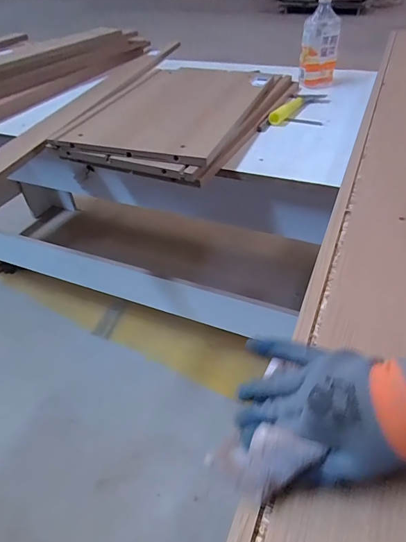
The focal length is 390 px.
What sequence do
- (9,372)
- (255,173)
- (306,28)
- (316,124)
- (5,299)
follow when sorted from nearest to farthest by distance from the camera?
(255,173) → (316,124) → (306,28) → (9,372) → (5,299)

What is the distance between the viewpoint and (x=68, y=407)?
1212 mm

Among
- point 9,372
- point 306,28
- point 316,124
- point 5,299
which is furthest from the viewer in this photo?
point 5,299

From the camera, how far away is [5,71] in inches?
42.24

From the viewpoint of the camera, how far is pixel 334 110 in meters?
0.957

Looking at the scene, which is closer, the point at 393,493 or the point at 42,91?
the point at 393,493

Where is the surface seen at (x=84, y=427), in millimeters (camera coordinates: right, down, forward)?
(-355, 468, 1147)

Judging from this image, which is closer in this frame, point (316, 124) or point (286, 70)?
point (316, 124)

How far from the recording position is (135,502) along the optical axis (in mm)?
973

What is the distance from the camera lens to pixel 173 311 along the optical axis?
1236 mm

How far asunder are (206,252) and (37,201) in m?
0.969

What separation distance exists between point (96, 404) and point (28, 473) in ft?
0.817

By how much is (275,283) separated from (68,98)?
1.055m

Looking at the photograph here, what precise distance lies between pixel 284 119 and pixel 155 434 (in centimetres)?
90.6

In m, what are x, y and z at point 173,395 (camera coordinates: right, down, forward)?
(-0.090, 0.376, 1.151)

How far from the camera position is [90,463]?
3.468 ft

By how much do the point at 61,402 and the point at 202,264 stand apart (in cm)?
80.4

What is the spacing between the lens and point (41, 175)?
107.7cm

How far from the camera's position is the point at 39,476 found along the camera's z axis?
105.1 cm

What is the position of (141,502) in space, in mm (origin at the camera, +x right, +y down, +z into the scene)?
(-156, 590, 972)

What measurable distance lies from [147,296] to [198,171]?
24.38 inches

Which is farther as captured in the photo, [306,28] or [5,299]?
[5,299]

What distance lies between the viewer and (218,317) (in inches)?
45.68
